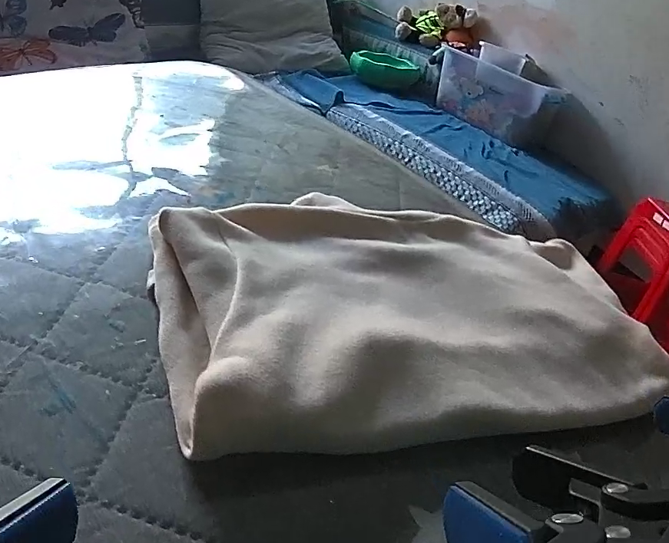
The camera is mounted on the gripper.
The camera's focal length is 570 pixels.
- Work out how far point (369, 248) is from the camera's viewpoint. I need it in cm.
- 31.5 cm
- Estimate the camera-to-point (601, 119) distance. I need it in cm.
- 189.1 cm
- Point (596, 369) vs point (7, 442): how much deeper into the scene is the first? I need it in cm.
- 11.2 cm
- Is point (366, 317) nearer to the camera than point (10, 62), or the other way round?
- point (366, 317)
